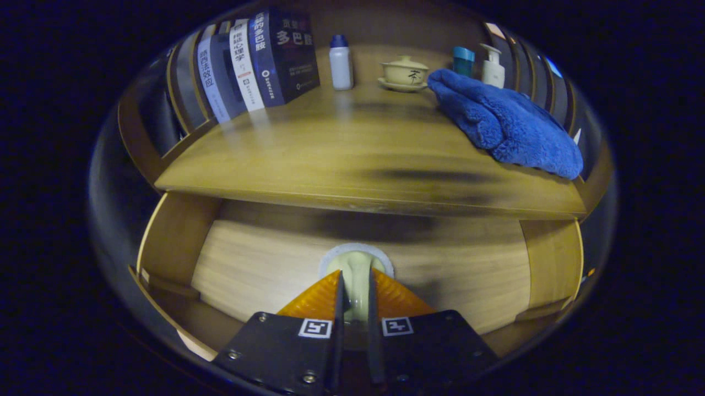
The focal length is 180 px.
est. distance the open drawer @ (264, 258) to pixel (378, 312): 161 millimetres
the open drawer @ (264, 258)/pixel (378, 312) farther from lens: the open drawer @ (264, 258)
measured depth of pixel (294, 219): 218 millimetres
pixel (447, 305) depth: 138 millimetres
